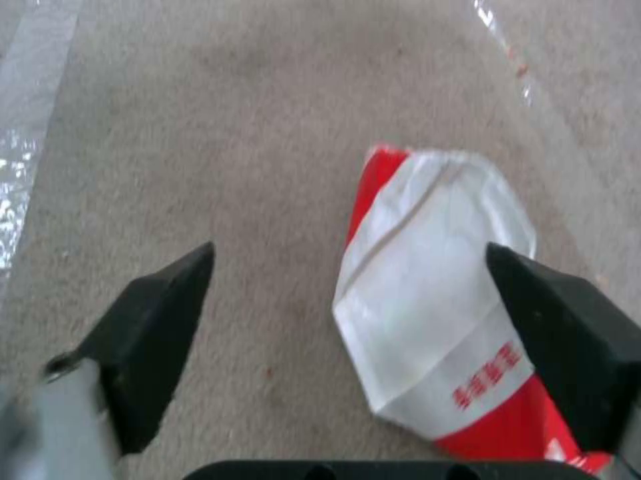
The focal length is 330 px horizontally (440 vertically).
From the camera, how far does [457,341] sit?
144 mm

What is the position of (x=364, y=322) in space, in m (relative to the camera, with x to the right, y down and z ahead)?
(0.023, 0.033, 0.172)

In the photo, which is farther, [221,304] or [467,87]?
[467,87]

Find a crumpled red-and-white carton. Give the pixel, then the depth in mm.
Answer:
(438, 300), 150 mm

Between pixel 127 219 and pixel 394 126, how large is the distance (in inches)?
7.95

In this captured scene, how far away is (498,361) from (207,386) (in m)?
0.141

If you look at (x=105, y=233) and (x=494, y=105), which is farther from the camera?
(x=494, y=105)

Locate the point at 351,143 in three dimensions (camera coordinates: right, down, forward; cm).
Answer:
(2.3, -5.7, 25.2)

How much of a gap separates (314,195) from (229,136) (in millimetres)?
76

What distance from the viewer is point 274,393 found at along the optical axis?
6.80 inches

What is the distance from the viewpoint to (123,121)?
246mm

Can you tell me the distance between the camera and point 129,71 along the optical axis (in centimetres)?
27.0

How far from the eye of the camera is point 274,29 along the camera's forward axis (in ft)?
1.003

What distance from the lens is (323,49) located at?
11.72 inches

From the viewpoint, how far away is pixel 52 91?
10.06 inches

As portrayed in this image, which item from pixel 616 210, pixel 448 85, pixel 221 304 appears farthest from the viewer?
pixel 448 85

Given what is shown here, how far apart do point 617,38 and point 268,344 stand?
0.425 meters

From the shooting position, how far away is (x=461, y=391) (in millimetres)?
144
